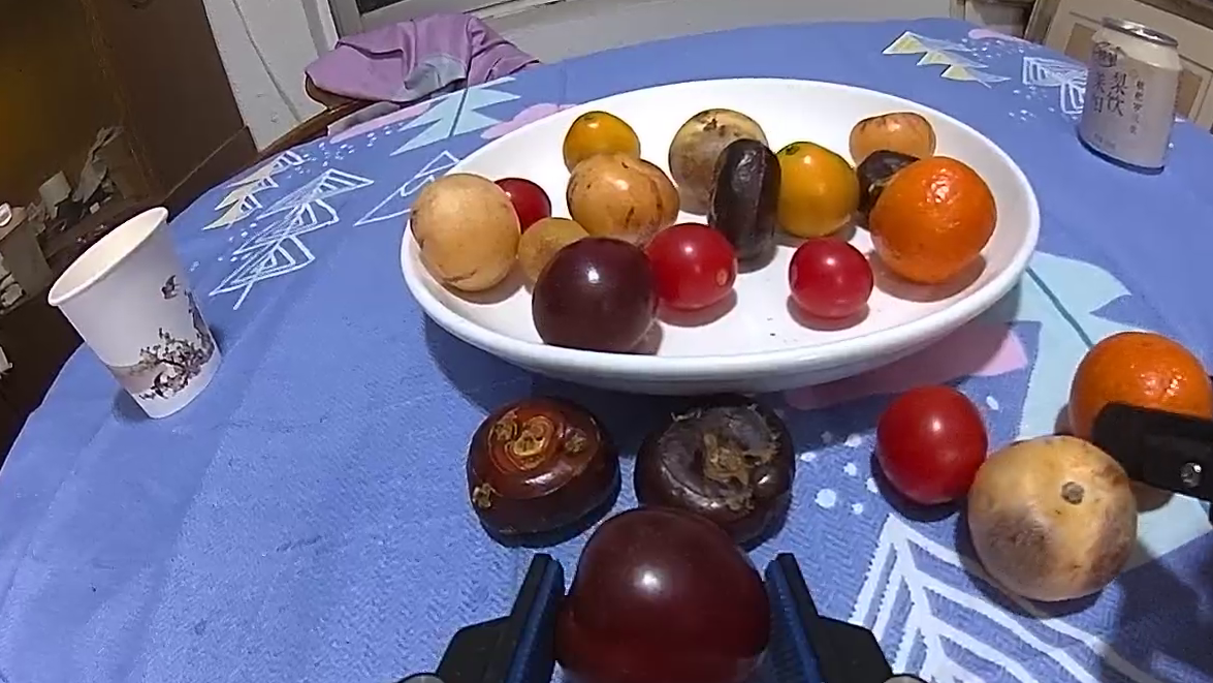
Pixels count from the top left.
Would turning the camera right swing it away from or toward the purple cloth at (410,59)? Answer in JSON. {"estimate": "away from"}
With the gripper at the image centre, which of its sides is less likely to bump the red tomato at (931,432), right or left? Answer in JSON. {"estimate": "left"}
Panning which way, right or left, would be sensible if you want the red tomato at (931,432) centred in the shot? Answer in JSON. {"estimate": "right"}
If fog creeps into the image from the bottom edge, which of the paper cup at (123,292) or the red tomato at (931,432) is swallowed first? Answer in JSON. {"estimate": "the red tomato"}
Suppose the purple cloth at (410,59) moved straight down the image without any sideways drift. Would it end up in the right half of the frame? Answer in JSON. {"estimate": "no"}
Should a gripper that must stay clear of the paper cup at (123,292) avoid moving right from the dark brown fruit at (542,465), as seen by the camera? Answer in JSON. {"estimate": "no"}
